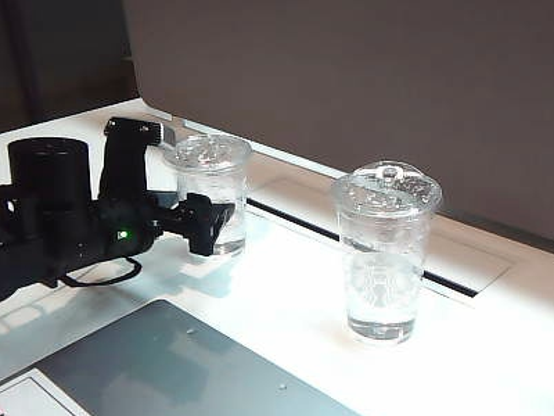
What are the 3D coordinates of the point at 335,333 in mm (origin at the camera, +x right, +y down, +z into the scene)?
(56, 119, 589)

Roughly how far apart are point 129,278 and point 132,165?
13.6 centimetres

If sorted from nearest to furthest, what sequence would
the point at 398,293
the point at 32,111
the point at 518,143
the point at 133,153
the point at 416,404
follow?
the point at 416,404 < the point at 398,293 < the point at 133,153 < the point at 518,143 < the point at 32,111

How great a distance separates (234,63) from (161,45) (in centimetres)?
18.8

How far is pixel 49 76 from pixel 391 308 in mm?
2549

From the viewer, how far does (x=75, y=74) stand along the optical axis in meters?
2.85

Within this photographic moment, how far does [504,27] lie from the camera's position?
2.087 ft

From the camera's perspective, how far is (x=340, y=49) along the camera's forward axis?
0.81m

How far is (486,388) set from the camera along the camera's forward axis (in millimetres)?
509

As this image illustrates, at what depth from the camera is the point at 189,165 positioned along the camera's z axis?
679 mm

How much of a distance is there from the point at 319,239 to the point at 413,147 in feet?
0.55

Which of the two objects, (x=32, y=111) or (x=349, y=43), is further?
(x=32, y=111)

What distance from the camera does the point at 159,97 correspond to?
1170 mm

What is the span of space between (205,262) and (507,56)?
0.40 metres

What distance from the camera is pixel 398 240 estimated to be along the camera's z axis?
51.3cm

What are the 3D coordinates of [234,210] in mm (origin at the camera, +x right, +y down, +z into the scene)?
(-47, 3, 711)

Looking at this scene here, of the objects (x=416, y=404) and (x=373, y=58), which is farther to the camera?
(x=373, y=58)

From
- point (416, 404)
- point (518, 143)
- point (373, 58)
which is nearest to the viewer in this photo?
point (416, 404)

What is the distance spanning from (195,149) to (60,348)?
0.25m

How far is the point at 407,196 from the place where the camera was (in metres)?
0.52

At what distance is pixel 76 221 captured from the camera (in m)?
0.56

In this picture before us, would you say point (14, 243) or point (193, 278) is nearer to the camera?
point (14, 243)

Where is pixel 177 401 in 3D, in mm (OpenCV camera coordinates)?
(-77, 151, 491)
